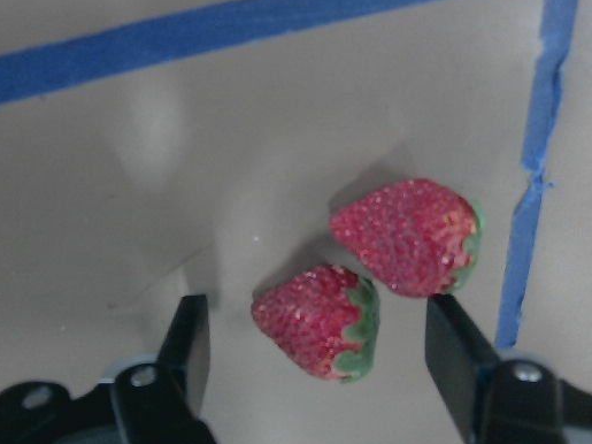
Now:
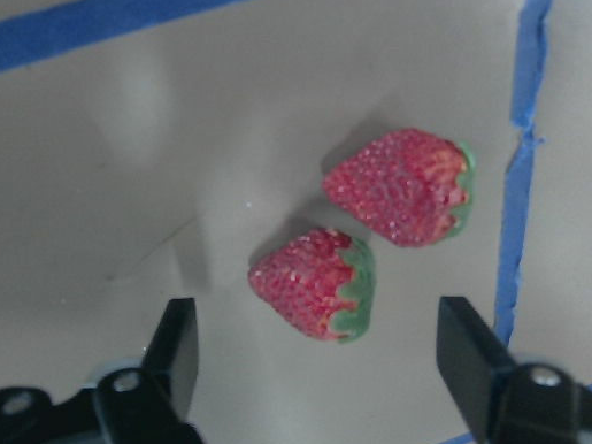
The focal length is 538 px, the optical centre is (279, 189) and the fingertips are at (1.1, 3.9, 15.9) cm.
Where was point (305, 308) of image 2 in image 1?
[309, 347]
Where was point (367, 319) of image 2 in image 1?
[370, 360]
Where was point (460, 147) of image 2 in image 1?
[471, 203]
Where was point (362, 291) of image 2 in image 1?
[367, 333]
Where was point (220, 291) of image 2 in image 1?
[222, 323]
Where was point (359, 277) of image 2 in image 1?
[365, 319]
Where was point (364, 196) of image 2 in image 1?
[370, 245]
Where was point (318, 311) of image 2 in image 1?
[323, 350]
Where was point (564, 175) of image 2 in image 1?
[571, 218]
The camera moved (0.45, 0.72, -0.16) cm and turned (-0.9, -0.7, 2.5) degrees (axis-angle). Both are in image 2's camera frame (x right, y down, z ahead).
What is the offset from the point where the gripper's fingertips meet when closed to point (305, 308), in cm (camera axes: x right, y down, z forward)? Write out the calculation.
Match in image 1: (309, 347)
Lens distortion: small
Corrected for the turn = (309, 347) rotated by (0.9, 0.7, -2.5) degrees = (322, 336)
Parallax in y = 336 - 308 = 28 px
Pixels from centre = 336 - 189 = 147 px
Depth = (focal length * move down - pixels from centre * move ahead) / parallax = (538 * 0.72 - 147 * (-0.16)) / 28 = (387.36 - (-23.52)) / 28 = 410.88 / 28 = 14.7 cm
Right of the camera = (x - centre x) * depth / focal length = (305 - 279) * 14.7 / 538 = 0.7 cm
Down from the camera = (y - centre y) * depth / focal length = (308 - 189) * 14.7 / 538 = 3.3 cm
From the fingertips = (right, down, depth) - fingertips = (0.7, 3.3, 14.7) - (1.1, 3.9, 15.9) = (-0.4, -0.6, -1.2) cm
Would closing now pinch that exact spot? yes
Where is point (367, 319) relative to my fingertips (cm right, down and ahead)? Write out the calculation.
Match in image 1: (370, 360)
Lens distortion: small
Corrected for the turn = (370, 360) rotated by (0.9, 0.7, -2.5) degrees = (383, 347)
Parallax in y = 347 - 319 = 28 px
Pixels from centre = 347 - 189 = 158 px
Depth = (focal length * move down - pixels from centre * move ahead) / parallax = (538 * 0.72 - 158 * (-0.16)) / 28 = (387.36 - (-25.28)) / 28 = 412.64 / 28 = 14.7 cm
Right of the camera = (x - centre x) * depth / focal length = (367 - 279) * 14.7 / 538 = 2.4 cm
Down from the camera = (y - centre y) * depth / focal length = (319 - 189) * 14.7 / 538 = 3.6 cm
From the fingertips = (right, down, depth) - fingertips = (2.4, 3.6, 14.7) - (1.1, 3.9, 15.9) = (1.3, -0.3, -1.2) cm
Would closing now pinch that exact spot? yes
